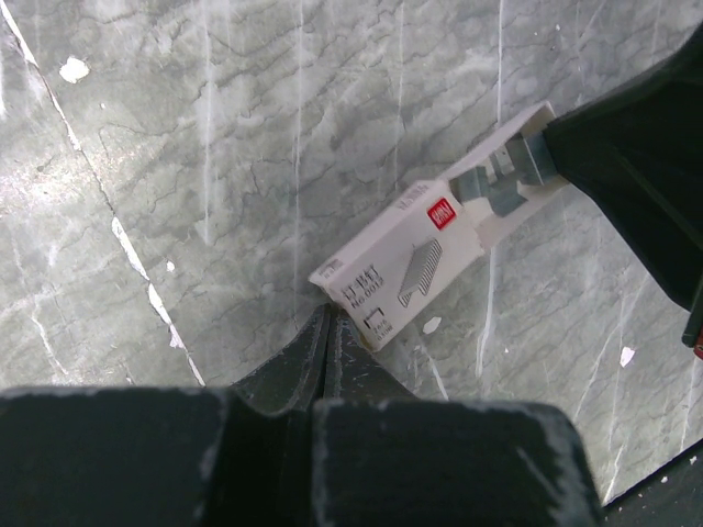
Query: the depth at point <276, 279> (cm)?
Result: 14.6 cm.
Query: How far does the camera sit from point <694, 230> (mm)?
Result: 102 mm.
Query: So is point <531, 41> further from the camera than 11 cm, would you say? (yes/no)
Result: Yes.
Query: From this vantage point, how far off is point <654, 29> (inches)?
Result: 6.9 in.
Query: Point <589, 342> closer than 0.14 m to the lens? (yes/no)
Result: No.
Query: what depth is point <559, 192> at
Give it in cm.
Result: 17.5 cm.
